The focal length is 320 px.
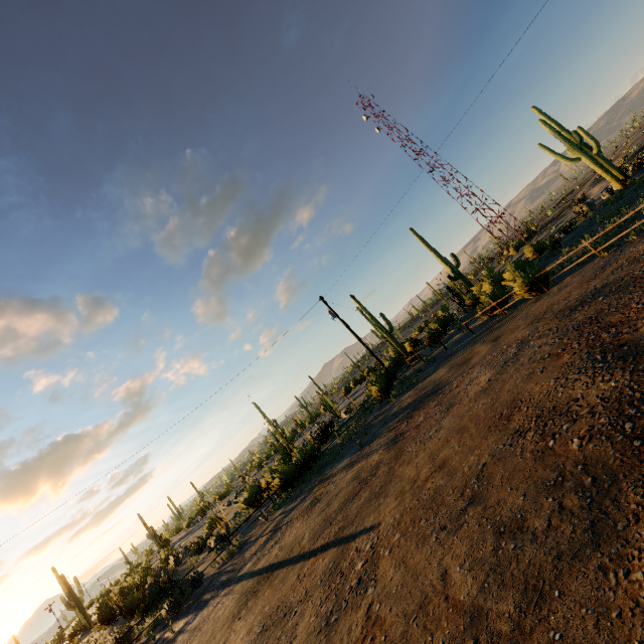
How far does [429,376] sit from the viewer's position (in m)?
17.7

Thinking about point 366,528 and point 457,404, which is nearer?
point 366,528

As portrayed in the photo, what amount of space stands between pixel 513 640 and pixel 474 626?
49 cm

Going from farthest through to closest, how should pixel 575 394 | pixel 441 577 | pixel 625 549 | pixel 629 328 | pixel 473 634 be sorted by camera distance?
pixel 629 328
pixel 575 394
pixel 441 577
pixel 473 634
pixel 625 549

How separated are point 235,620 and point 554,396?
955 centimetres

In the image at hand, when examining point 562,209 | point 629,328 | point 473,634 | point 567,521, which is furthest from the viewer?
point 562,209

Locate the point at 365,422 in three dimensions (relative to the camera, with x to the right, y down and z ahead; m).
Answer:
(2.69, 6.15, 19.78)

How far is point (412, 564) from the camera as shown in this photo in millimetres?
4891

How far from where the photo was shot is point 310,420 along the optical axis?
242ft

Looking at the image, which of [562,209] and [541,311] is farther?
[562,209]

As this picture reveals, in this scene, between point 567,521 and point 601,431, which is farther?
point 601,431

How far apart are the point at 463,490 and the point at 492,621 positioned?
2.40 meters

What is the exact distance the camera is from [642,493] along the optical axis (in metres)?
3.15

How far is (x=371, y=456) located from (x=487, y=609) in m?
9.10

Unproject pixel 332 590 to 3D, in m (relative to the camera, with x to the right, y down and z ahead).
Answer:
(0.20, 5.08, 6.10)

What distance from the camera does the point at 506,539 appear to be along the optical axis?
3.87 metres

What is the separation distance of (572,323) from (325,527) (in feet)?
28.7

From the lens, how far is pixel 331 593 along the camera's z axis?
19.8 feet

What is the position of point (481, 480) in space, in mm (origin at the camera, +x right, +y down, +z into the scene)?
(2660, 2644, 5371)

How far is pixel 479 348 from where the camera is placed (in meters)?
14.6

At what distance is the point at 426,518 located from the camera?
5590 mm

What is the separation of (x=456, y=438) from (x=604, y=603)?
5.07 m

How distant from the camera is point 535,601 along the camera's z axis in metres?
3.05
